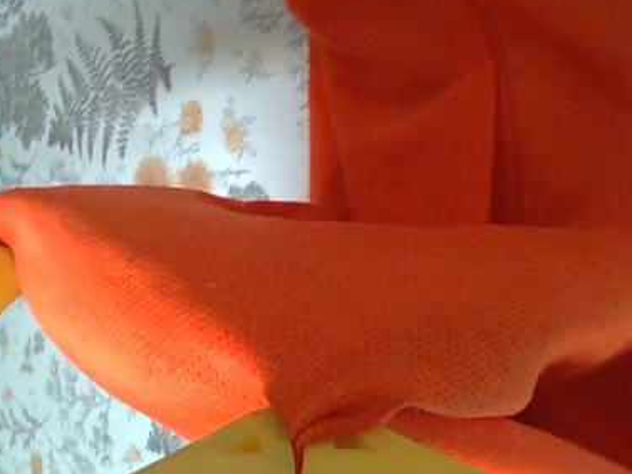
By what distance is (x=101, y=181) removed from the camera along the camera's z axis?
1.412 ft

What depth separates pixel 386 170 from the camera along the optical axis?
25.0 cm

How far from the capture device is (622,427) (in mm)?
209

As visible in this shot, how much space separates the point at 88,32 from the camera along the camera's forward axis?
43.1cm

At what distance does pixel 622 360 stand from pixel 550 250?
0.254 feet

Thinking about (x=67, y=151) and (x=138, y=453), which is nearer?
(x=138, y=453)

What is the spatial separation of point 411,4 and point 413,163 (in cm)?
5.9

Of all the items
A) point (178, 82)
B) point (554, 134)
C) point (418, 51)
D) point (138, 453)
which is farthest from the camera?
point (138, 453)

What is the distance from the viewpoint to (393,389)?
9.6cm

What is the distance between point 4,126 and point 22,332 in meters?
0.170

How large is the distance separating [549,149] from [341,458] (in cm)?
17.3

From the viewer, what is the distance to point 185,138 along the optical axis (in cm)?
37.0

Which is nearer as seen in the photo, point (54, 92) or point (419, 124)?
point (419, 124)

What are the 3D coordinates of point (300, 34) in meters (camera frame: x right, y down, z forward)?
(-0.007, -0.097, 0.306)

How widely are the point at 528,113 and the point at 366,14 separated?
0.074 meters

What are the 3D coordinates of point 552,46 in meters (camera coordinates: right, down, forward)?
(0.079, -0.064, 0.217)

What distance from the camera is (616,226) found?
209 mm

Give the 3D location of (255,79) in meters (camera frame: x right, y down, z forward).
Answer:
(-0.031, -0.080, 0.329)

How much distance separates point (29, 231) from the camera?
157 millimetres

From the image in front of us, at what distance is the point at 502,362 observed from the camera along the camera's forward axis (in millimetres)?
112

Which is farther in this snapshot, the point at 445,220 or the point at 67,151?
the point at 67,151

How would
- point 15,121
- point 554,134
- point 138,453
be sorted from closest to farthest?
point 554,134, point 138,453, point 15,121

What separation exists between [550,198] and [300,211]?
0.347 ft
